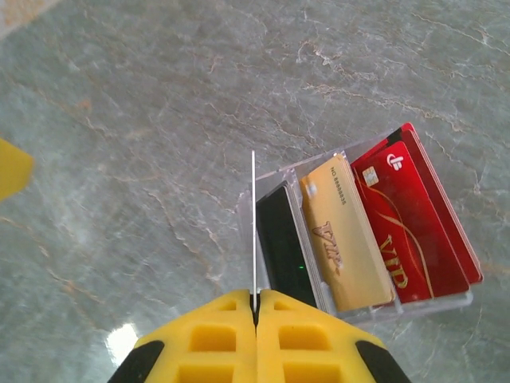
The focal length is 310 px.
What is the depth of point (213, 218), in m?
0.255
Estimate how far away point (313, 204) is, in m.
0.205
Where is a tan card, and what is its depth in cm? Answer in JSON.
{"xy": [346, 247], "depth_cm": 18.3}
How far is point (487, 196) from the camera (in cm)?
22.7
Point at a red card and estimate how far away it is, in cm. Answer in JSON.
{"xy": [390, 175], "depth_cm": 18.3}
